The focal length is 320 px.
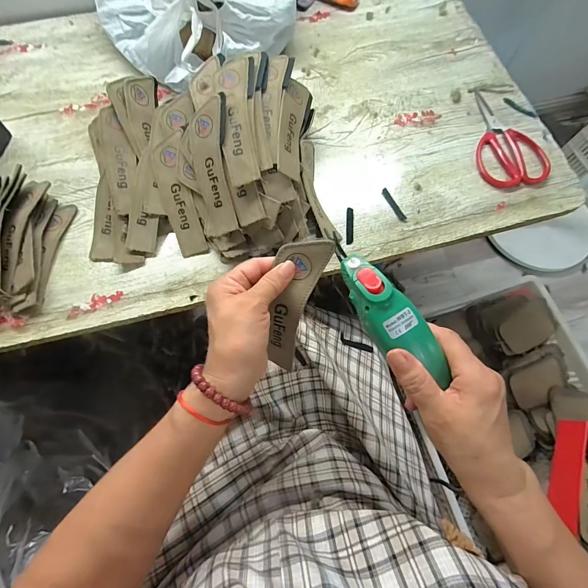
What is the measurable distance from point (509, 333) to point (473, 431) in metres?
0.643

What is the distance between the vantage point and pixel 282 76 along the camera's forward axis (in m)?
0.411

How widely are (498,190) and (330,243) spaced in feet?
1.127

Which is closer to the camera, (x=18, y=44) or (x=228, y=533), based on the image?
(x=228, y=533)

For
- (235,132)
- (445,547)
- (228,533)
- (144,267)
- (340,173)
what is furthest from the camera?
(340,173)

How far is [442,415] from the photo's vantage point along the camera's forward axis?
22.9cm

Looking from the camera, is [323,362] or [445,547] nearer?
[445,547]

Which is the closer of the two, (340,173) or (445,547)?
(445,547)

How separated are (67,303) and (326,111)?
47.0 cm

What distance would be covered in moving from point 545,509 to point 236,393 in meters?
0.238

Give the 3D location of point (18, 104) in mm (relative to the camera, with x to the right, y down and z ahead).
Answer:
(-447, -308, 521)

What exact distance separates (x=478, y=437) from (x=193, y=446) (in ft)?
0.679

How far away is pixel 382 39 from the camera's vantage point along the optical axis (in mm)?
580

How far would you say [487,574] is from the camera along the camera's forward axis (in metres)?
0.211

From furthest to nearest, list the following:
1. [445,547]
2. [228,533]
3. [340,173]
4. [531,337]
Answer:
[531,337] > [340,173] > [228,533] > [445,547]

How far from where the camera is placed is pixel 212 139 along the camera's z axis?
0.383 meters

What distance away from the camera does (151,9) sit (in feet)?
1.561

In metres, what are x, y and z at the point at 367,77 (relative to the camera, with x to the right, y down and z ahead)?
(0.125, -0.369, 0.547)

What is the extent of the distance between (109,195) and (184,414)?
32.6 cm

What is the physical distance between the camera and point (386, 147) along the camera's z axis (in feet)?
1.614

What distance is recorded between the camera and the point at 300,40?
1.886 feet

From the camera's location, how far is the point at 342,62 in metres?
0.558

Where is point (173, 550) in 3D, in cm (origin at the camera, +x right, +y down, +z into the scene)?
(-12.0, 25.5, 31.9)
